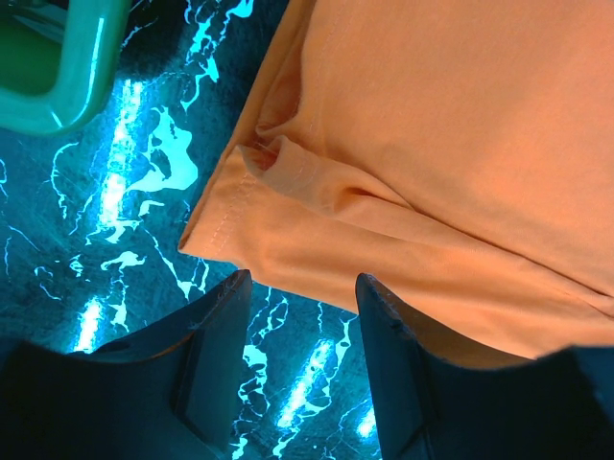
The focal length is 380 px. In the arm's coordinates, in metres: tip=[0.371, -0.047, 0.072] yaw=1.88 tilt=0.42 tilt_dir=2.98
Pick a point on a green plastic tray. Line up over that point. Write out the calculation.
Green plastic tray: pixel (56, 85)
Going straight down, the gripper lands at: (284, 220)
Offset right in the picture ~ -0.070 m
Offset up in the picture ~ 0.075 m
Picture right, in the arm's axes = (cos(yaw), sin(yaw)) = (cos(1.88), sin(1.88)) = (-0.304, 0.953)
Picture up, in the arm's axes = (-sin(yaw), cos(yaw)) = (-0.953, -0.304)
Move = offset right * picture right + offset up * picture up = -0.070 * (-0.304, 0.953) + 0.075 * (-0.953, -0.304) = (-0.050, -0.090) m
Goal = tip + move = (0.371, -0.047) + (-0.050, -0.090) = (0.321, -0.137) m
Distance to move = sqrt((-0.050)**2 + (-0.090)**2) = 0.103 m
Lined up already (within 0.02 m)? 0.103 >= 0.02, so no
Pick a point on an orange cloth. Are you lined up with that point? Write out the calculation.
Orange cloth: pixel (420, 144)
Going straight down, the gripper lands at: (284, 220)
Offset right in the picture ~ 0.071 m
Offset up in the picture ~ 0.037 m
Picture right, in the arm's axes = (cos(yaw), sin(yaw)) = (cos(1.88), sin(1.88)) = (-0.304, 0.953)
Picture up, in the arm's axes = (-sin(yaw), cos(yaw)) = (-0.953, -0.304)
Move = offset right * picture right + offset up * picture up = 0.071 * (-0.304, 0.953) + 0.037 * (-0.953, -0.304) = (-0.057, 0.056) m
Goal = tip + move = (0.371, -0.047) + (-0.057, 0.056) = (0.314, 0.009) m
Distance to move = sqrt((-0.057)**2 + 0.056**2) = 0.080 m
Lined up (within 0.02 m)? 0.080 >= 0.02, so no
